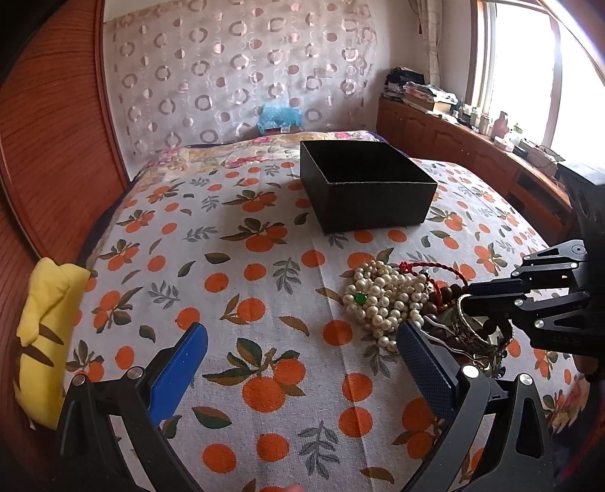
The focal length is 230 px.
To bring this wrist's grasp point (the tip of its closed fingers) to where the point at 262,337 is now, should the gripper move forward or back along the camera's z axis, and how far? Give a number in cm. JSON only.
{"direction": "forward", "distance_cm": 2.5}

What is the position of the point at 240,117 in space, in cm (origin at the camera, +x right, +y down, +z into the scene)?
(-52.4, -119.3, 168.3)

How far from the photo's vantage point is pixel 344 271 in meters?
0.20

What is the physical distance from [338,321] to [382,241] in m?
0.10

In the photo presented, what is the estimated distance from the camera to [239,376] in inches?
5.29

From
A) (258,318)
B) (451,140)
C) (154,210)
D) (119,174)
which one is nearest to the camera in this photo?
(258,318)

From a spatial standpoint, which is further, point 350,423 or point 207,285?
point 207,285

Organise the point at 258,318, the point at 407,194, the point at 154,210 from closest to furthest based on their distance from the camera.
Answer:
1. the point at 258,318
2. the point at 407,194
3. the point at 154,210

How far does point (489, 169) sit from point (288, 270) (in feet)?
4.84

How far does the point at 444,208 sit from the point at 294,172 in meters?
0.23

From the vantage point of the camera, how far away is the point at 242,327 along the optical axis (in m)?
0.16

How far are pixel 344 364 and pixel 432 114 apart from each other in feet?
6.09

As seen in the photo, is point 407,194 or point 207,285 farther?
point 407,194

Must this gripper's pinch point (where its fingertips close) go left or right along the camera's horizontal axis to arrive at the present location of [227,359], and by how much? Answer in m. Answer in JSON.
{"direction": "left", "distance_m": 0.051}

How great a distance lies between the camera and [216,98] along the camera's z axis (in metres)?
1.49

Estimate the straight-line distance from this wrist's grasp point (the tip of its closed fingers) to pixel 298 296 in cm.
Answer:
5.0

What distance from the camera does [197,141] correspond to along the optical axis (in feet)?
5.59

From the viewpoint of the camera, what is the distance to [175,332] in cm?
15.3

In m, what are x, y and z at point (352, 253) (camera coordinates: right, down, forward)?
(0.047, -0.004, 0.214)

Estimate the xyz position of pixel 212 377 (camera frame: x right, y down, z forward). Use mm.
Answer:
(-60, 79, 132)

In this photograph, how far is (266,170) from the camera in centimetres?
33.7

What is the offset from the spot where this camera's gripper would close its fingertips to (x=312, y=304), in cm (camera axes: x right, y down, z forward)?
(0.8, 0.1, 4.5)

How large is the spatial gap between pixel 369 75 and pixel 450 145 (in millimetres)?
1054

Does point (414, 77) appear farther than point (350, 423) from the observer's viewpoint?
Yes

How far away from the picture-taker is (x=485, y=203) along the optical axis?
30.4 centimetres

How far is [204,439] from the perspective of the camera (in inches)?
3.98

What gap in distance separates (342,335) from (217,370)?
0.295 ft
